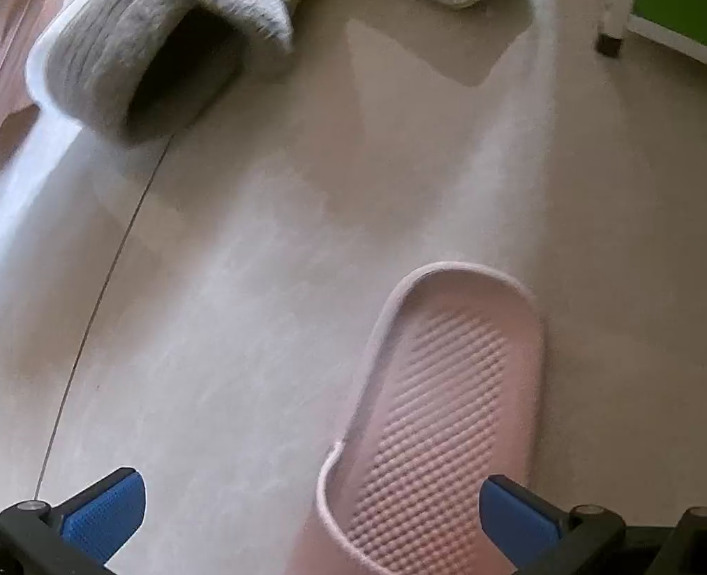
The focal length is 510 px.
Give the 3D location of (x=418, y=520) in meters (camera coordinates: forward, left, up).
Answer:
(0.174, -0.026, -0.087)

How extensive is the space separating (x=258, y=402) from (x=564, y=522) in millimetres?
142

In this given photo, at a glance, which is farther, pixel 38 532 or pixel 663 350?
pixel 663 350

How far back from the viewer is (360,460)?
0.607ft

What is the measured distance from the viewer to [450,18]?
256mm

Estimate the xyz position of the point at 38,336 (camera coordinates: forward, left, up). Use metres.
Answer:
(0.229, 0.166, -0.022)

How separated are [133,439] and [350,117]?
0.184 metres

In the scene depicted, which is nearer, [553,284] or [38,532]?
[38,532]

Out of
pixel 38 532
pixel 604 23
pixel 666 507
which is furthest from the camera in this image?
pixel 604 23

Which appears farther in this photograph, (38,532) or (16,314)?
(16,314)

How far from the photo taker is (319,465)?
187 millimetres

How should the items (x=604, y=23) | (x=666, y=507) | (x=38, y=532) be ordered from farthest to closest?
(x=604, y=23), (x=666, y=507), (x=38, y=532)

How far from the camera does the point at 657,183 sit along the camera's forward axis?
20.5 cm

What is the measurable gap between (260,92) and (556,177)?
0.516 ft

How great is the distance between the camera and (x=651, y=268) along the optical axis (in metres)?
0.192

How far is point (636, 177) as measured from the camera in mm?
207

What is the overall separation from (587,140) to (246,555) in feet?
0.789

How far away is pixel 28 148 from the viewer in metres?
0.280

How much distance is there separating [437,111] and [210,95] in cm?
12.5

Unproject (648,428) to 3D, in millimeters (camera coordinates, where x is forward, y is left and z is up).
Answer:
(171, -119, -53)

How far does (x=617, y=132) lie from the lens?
216mm

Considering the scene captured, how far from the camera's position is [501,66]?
239mm

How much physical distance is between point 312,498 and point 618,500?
4.81 inches
